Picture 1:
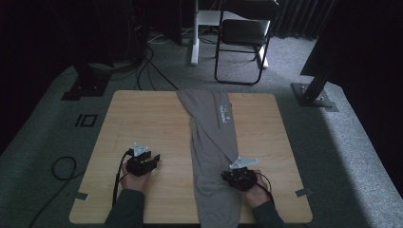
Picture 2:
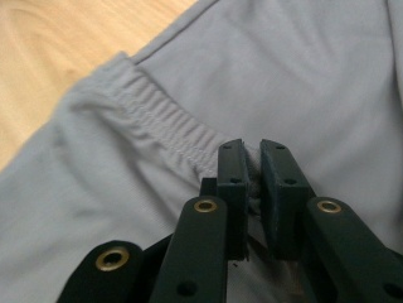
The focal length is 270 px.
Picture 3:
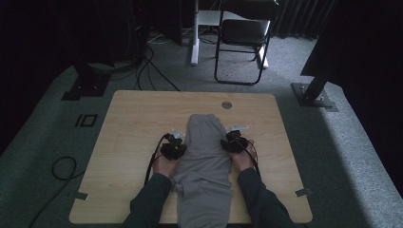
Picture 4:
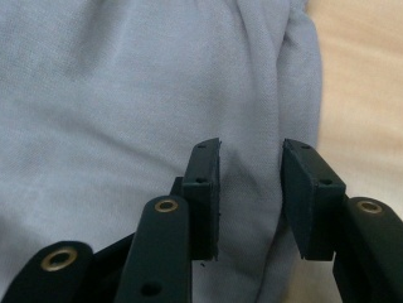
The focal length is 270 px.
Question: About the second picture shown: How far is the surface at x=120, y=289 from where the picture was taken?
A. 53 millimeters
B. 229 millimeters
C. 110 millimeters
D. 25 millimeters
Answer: A. 53 millimeters

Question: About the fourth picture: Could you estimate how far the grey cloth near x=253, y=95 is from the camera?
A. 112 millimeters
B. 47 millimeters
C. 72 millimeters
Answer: A. 112 millimeters

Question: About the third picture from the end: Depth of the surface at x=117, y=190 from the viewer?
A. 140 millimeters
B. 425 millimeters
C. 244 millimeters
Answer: A. 140 millimeters

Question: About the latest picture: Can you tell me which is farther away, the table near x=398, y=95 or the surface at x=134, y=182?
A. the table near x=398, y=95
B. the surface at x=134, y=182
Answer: A. the table near x=398, y=95

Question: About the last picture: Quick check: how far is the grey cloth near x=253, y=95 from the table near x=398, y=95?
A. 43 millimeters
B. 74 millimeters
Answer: B. 74 millimeters

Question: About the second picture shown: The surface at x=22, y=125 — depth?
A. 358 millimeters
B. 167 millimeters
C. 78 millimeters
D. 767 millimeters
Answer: B. 167 millimeters

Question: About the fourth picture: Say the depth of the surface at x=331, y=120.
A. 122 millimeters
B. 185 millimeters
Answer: A. 122 millimeters

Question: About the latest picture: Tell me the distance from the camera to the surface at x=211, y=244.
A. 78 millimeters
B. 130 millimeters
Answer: A. 78 millimeters

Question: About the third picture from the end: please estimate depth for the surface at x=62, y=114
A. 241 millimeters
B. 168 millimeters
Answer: B. 168 millimeters

